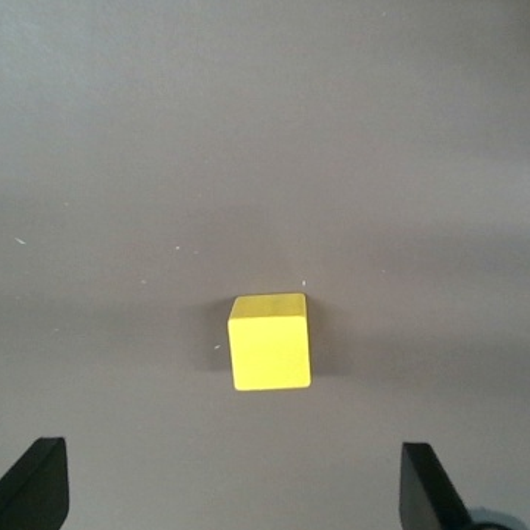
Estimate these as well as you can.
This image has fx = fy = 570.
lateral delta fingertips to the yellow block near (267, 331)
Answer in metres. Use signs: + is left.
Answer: -0.007
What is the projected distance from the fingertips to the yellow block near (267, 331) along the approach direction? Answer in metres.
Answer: 0.189
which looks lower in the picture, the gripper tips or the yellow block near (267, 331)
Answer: the gripper tips
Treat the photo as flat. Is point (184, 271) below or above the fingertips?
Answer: above
